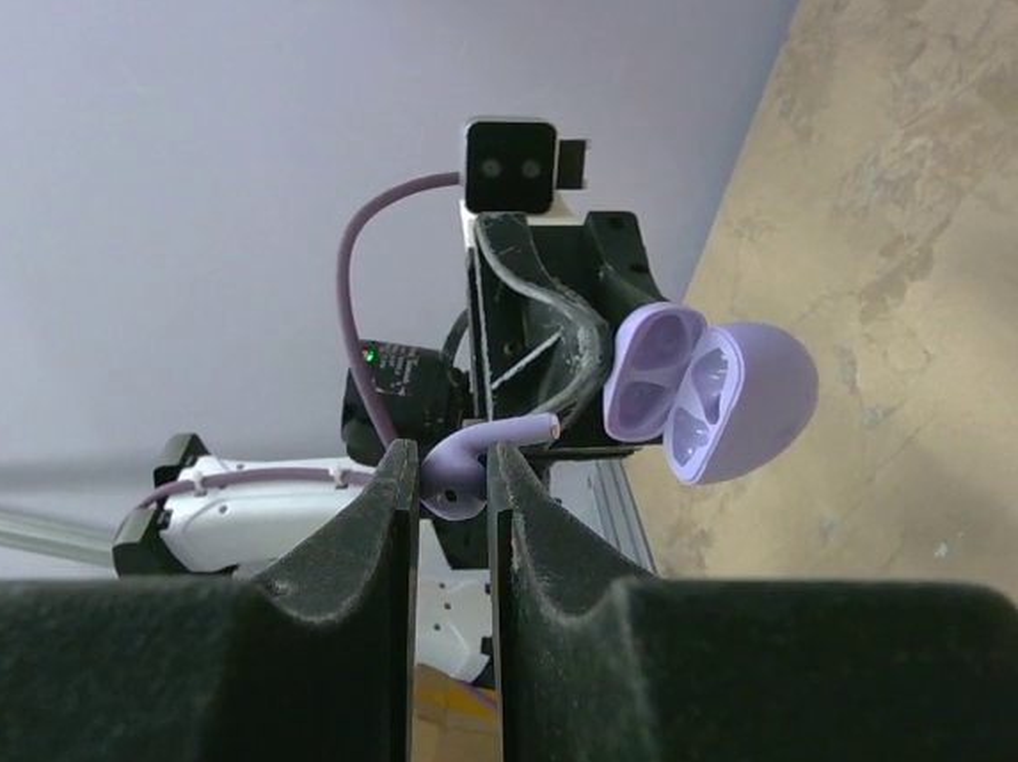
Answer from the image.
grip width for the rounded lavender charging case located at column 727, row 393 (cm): 5.1
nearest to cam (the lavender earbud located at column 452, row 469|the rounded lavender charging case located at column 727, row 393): lavender earbud
